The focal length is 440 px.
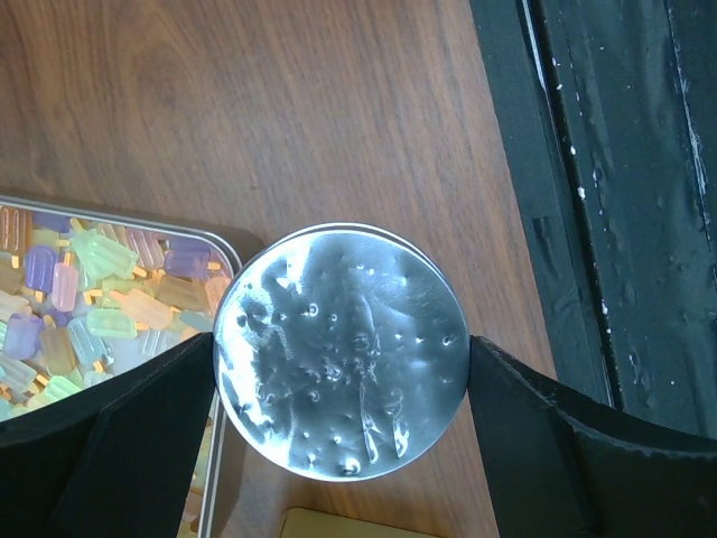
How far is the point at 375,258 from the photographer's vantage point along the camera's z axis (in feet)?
0.411

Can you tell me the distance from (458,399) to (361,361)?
0.106 ft

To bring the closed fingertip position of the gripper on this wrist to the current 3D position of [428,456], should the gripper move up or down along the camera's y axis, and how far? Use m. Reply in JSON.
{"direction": "down", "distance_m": 0.086}

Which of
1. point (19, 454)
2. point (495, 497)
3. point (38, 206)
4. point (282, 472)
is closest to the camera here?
point (19, 454)

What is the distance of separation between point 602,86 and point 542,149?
4.2cm

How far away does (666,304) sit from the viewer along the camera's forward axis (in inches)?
9.54

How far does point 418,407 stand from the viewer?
131mm

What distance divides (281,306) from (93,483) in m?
0.062

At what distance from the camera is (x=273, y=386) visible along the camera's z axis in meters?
0.129

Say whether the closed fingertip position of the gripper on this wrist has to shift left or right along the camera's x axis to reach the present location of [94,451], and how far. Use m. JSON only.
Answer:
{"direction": "left", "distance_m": 0.040}

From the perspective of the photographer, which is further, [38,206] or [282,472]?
[282,472]

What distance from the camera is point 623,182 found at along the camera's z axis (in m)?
0.235

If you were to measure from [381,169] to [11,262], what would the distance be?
21.3 cm

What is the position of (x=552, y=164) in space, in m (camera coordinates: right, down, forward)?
(0.105, -0.061, 0.243)

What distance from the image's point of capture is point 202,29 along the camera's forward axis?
0.767ft

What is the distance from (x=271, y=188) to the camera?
0.797 ft

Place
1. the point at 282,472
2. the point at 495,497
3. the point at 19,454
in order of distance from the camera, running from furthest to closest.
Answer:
the point at 282,472, the point at 495,497, the point at 19,454

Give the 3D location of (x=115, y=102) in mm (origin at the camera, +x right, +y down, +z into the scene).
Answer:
(-138, -94, 239)

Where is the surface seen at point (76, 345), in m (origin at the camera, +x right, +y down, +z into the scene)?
(-0.166, 0.042, 0.248)

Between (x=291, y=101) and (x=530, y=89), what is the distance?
0.432 ft

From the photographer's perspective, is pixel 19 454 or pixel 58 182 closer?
pixel 19 454

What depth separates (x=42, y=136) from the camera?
24.2 cm

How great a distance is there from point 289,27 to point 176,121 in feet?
0.263

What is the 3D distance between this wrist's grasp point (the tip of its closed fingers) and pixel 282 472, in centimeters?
15.5

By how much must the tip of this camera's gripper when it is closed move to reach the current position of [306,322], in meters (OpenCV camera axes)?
(-0.009, -0.010, -0.021)

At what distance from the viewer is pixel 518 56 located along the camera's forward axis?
240 mm

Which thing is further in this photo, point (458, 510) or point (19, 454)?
point (458, 510)
